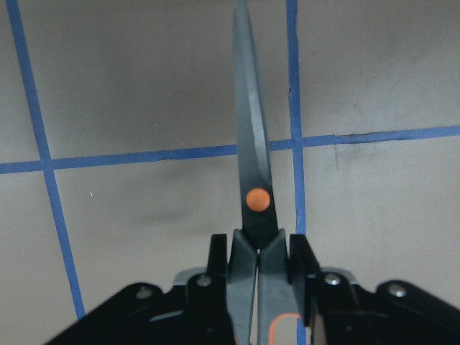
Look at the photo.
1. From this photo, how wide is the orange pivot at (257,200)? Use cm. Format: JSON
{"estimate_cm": 1.0}
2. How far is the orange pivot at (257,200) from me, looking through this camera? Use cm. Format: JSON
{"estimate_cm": 14.3}
